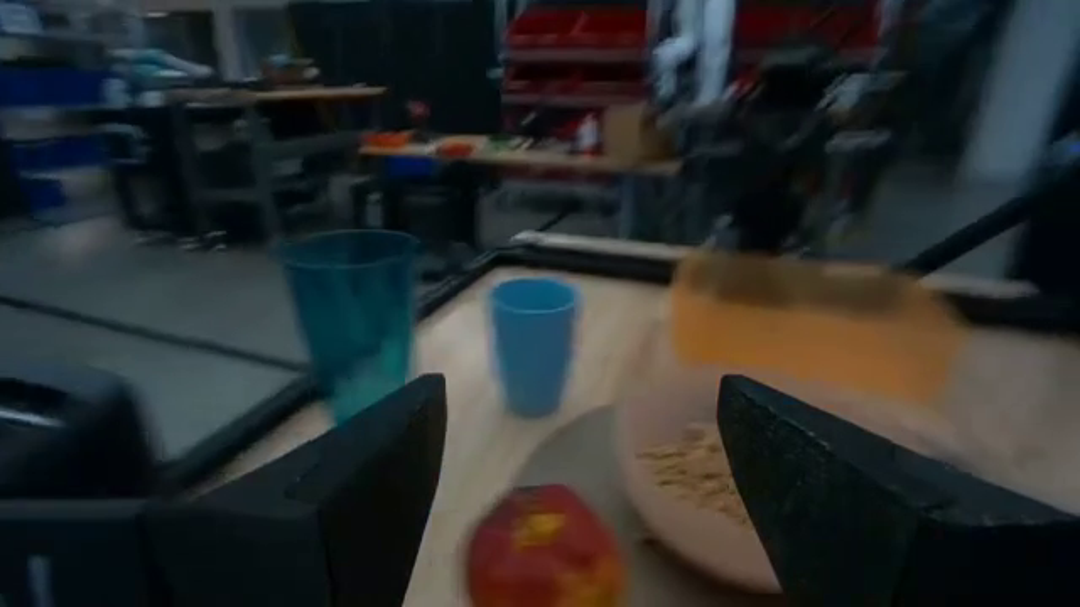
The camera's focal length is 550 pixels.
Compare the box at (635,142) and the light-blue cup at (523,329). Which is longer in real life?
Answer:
box
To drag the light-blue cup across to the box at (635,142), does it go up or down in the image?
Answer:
up
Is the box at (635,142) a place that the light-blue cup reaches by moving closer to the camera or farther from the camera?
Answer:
farther
